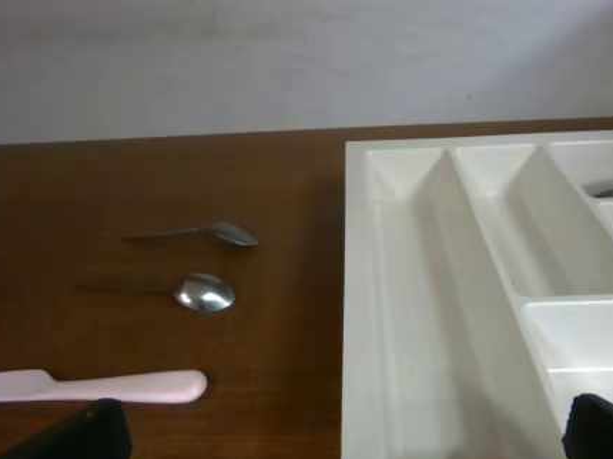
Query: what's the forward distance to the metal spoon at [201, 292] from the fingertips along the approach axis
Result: 21.2 cm.
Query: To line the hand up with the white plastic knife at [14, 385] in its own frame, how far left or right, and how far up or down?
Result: 20.4 cm to the left, 12.1 cm down.
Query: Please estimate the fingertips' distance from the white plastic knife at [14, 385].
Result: 27.8 cm.
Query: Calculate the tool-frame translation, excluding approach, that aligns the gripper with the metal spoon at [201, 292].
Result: 10.5 cm to the left, 9.4 cm down.
